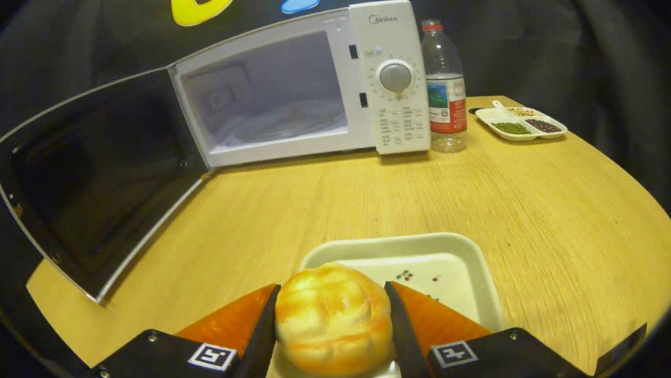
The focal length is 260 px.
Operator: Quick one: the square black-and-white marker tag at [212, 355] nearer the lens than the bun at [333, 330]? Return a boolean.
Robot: True
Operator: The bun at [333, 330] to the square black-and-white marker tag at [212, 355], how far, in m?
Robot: Close to 0.057 m.
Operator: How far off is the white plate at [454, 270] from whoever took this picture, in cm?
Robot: 18.3 cm.
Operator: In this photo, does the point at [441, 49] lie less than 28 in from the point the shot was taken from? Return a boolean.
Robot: True
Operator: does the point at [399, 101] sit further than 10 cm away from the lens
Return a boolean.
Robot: True
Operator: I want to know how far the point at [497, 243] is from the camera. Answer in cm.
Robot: Around 20.4 cm.
